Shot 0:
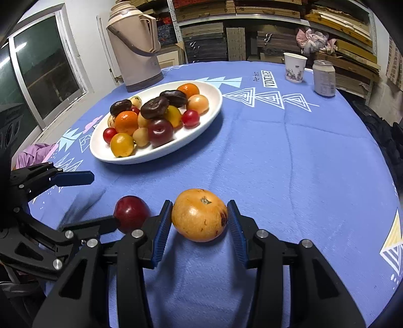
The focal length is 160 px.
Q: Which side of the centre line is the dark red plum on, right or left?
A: Left
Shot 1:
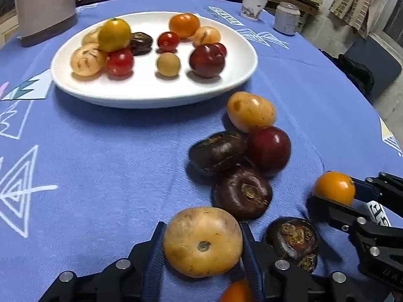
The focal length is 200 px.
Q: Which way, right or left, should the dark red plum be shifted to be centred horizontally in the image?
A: Left
